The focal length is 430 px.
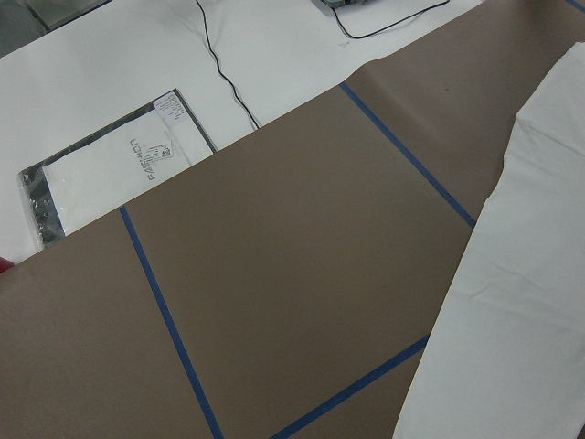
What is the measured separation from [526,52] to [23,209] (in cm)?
92.8

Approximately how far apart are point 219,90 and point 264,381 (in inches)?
23.79

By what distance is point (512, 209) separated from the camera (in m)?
0.552

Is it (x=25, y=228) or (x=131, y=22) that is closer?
(x=25, y=228)

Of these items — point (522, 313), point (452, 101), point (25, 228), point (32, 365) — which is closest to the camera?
point (522, 313)

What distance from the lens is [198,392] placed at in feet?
1.669

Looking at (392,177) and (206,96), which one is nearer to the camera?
(392,177)

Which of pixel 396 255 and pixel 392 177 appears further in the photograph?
pixel 392 177

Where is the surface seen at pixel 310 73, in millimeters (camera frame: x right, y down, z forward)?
(35, -300, 860)

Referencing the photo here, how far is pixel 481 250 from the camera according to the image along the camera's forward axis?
53.4 cm

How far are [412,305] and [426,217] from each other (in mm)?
122

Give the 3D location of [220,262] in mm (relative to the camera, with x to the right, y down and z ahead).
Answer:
(-99, 56, 583)

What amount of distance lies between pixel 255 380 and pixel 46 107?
79.1 centimetres

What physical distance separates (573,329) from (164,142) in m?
0.728

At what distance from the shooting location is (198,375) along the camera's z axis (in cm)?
51.8

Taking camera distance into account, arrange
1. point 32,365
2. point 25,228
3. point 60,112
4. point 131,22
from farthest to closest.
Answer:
point 131,22 > point 60,112 > point 25,228 > point 32,365

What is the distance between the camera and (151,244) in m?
0.613

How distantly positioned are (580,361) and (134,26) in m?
1.080

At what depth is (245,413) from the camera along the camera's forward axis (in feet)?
1.608

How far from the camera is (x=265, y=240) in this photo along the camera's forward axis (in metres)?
0.588

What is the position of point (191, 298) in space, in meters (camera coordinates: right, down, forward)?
(-0.135, 0.102, 0.566)

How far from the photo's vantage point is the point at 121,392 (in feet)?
1.716

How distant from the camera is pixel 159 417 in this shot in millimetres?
502
